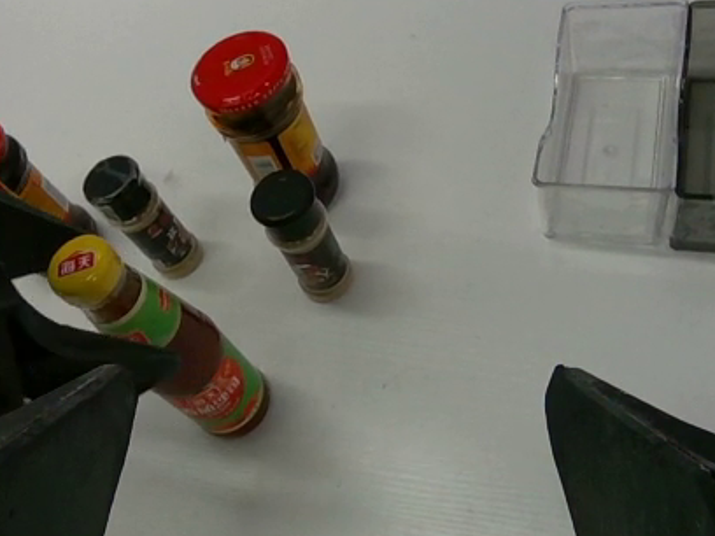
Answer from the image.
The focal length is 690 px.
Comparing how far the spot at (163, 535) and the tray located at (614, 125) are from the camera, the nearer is the spot at (163, 535).
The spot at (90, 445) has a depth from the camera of 122 millimeters.
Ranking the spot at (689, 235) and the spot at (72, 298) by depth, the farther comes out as the spot at (689, 235).
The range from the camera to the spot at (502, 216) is 488 millimeters.
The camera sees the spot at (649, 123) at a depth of 497 millimeters.
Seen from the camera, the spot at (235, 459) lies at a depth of 444 millimeters.
